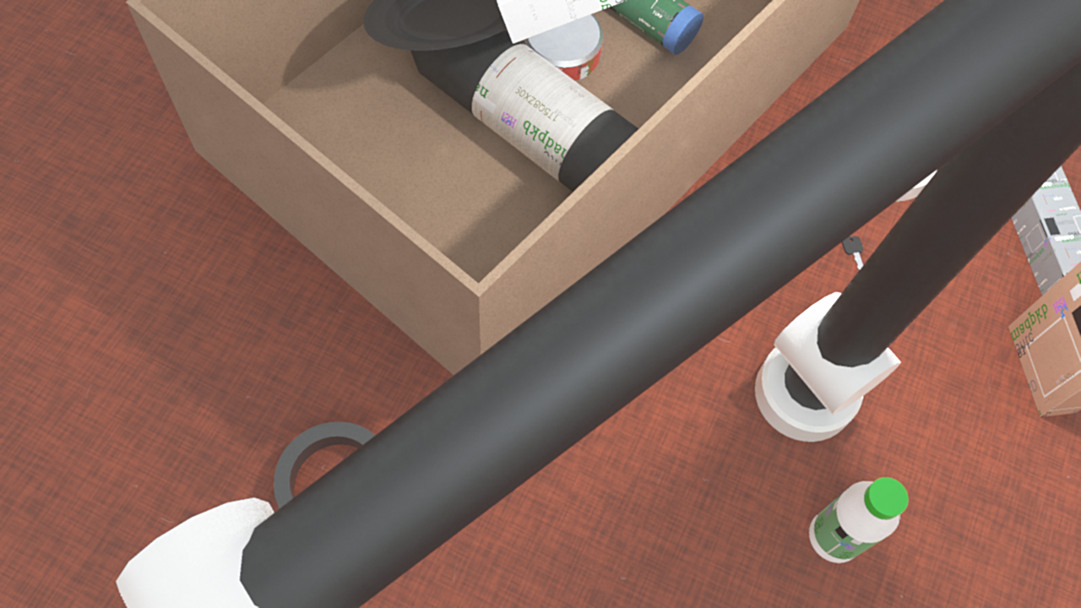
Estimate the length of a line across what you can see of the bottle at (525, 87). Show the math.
True size ≈ 8.5 cm
Edges: (493, 130), (546, 61)
Size in the image = √((546 - 493)² + (130 - 61)²) = 87 px
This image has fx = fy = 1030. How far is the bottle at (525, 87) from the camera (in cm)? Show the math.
Distance = focal length · true size / size in the image = 1030 · 8.5 / 87 = 100.6 cm
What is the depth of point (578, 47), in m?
1.080
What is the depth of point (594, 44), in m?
1.083
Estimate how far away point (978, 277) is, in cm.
102.6
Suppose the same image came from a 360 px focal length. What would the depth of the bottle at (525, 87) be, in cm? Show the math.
Distance = focal length · true size / size in the image = 360 · 8.5 / 87 = 35.2 cm
